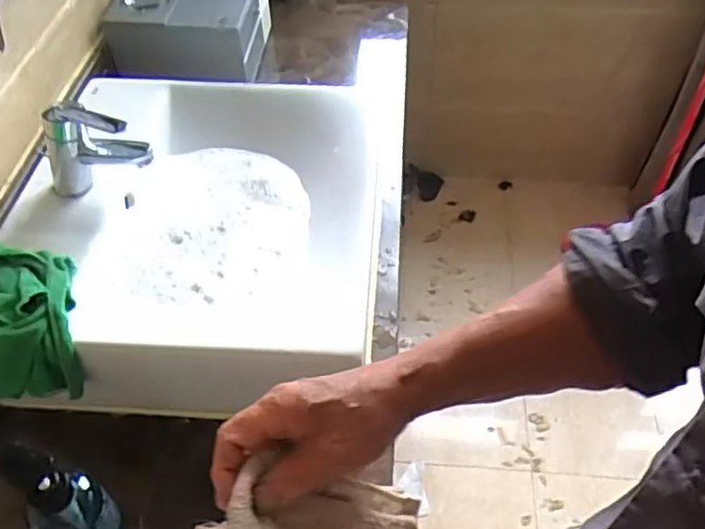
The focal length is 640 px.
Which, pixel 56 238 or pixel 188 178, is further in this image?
pixel 188 178

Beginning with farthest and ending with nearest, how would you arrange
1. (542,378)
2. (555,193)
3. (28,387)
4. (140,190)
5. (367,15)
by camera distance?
(555,193)
(367,15)
(140,190)
(28,387)
(542,378)

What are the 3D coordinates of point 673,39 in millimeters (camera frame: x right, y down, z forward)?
(960, -672, 1887)

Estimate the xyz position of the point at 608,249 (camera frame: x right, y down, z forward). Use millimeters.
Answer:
(178, -10, 442)

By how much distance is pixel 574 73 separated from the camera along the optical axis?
1905 millimetres

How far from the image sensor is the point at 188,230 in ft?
2.706

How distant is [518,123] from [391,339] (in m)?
1.310

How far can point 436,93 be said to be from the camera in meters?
1.766

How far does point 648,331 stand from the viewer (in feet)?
1.391

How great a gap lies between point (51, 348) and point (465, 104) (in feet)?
4.695

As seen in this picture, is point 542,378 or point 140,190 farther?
point 140,190

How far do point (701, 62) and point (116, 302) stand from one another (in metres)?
1.547

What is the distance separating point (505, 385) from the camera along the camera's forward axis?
460mm

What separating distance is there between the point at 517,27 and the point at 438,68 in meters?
0.269

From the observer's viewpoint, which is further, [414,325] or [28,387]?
[414,325]

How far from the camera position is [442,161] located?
1.918 m

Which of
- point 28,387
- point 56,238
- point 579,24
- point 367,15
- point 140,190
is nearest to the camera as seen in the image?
point 28,387

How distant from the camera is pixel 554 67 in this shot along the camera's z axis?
1.885 m

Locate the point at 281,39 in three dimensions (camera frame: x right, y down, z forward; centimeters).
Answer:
(-13.2, -42.3, 120.2)

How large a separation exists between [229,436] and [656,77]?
1.964 m

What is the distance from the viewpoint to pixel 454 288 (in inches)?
67.41

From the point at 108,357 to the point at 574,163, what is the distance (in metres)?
1.708

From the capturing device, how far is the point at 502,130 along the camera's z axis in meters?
1.926
